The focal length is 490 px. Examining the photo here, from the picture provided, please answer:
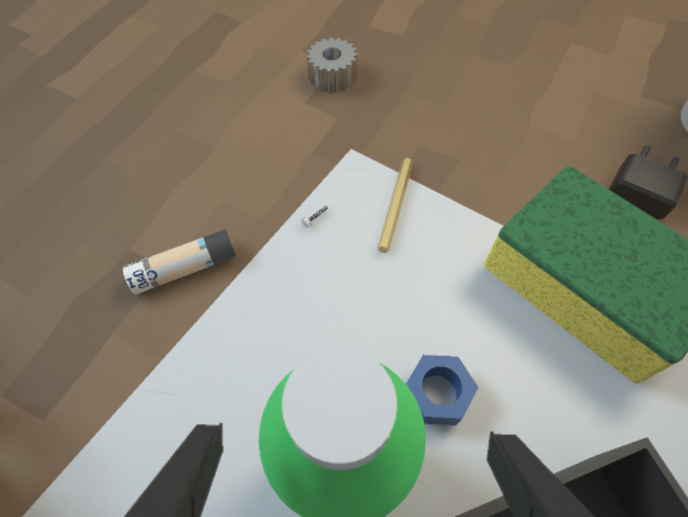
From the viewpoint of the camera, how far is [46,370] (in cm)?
27.7

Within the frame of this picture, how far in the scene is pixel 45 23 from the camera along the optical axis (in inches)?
17.24

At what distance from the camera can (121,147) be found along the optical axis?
362 millimetres

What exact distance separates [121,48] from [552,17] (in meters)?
0.372

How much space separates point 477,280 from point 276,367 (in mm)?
132

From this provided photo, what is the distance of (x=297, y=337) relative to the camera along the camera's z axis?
0.286 metres

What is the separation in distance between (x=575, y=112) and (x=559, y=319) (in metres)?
0.177

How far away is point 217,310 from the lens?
0.967ft

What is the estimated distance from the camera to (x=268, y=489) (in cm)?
24.5

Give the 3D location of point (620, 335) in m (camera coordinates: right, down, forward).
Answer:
(0.140, 0.039, 0.253)

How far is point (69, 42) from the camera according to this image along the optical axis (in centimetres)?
42.4

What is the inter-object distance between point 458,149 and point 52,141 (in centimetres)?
30.2

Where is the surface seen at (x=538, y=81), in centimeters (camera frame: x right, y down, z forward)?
(15.2, -13.8, 39.0)

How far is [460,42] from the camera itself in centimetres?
41.5

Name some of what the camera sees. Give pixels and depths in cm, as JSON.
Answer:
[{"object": "plug", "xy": [649, 183], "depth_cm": 31.4}, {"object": "bolt", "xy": [309, 220], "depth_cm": 31.9}, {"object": "bottle", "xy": [340, 435], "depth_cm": 12.4}, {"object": "battery", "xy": [178, 262], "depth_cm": 29.3}, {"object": "nut", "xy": [451, 374], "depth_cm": 26.3}, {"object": "gear", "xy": [335, 70], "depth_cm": 36.9}]
